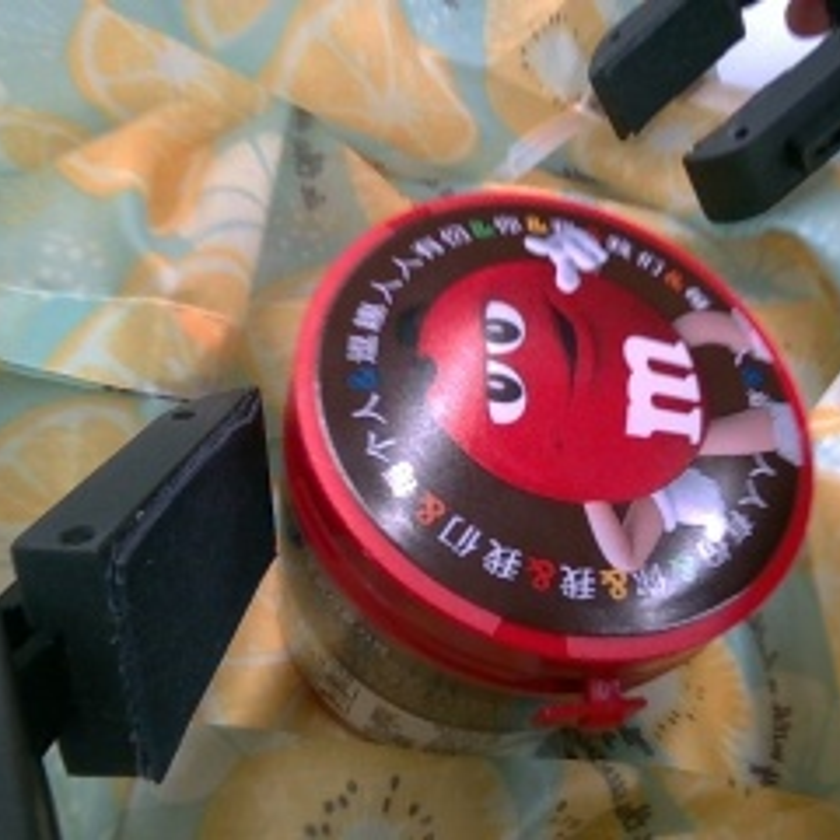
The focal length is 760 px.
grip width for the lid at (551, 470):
6.3 centimetres
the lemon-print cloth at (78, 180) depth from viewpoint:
12.1 centimetres
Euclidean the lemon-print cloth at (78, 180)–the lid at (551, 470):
9.4 centimetres
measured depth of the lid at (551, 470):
8.2 centimetres
